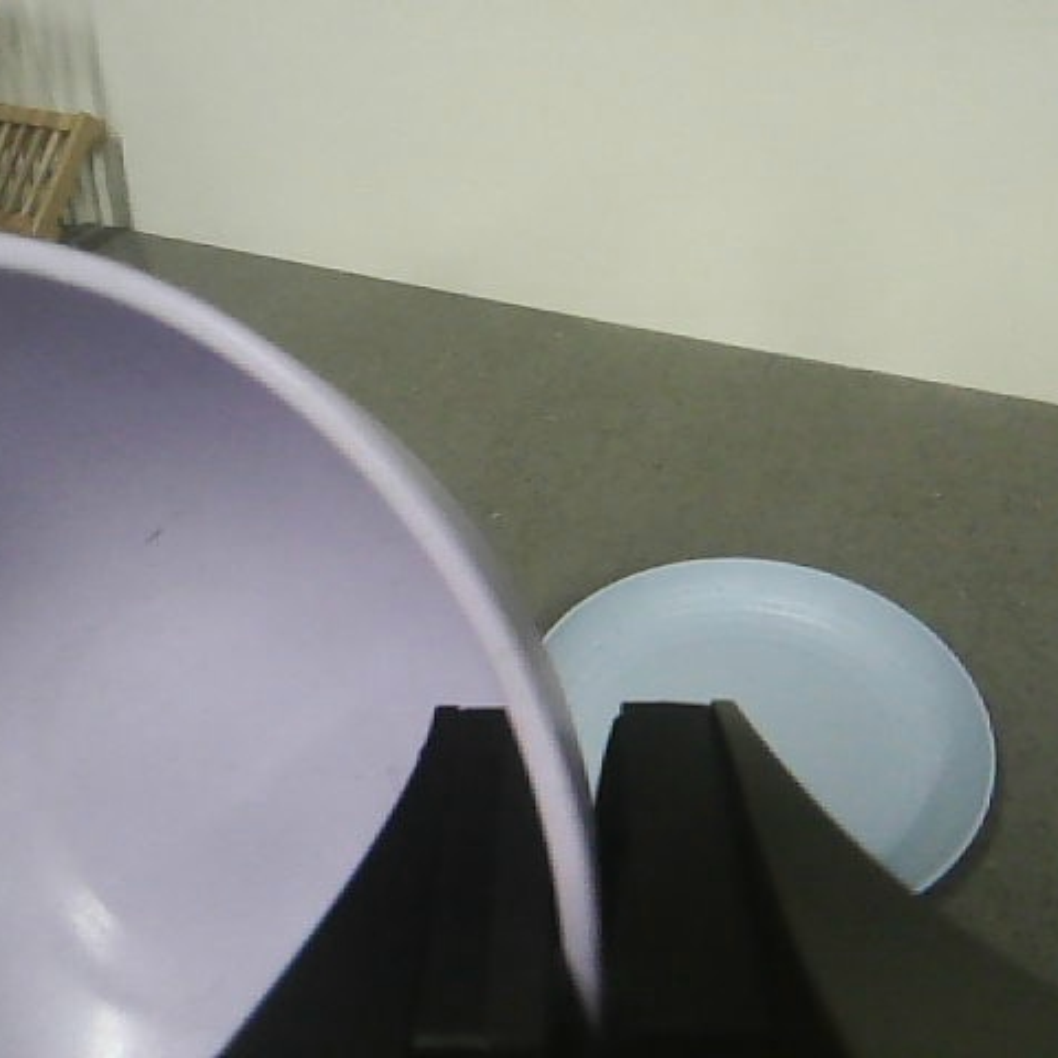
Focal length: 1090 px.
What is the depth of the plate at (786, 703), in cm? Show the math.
Physical size: about 22.0 cm
Edges: (555, 627), (994, 772)
Size in pixels = sqrt((994 - 555)^2 + (772 - 627)^2) = 462 px
Distance = focal length * physical size / size in pixels = 1090 * 22.0 / 462 = 51.9 cm
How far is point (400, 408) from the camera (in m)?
0.822
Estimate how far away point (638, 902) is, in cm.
8.4
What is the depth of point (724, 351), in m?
0.870
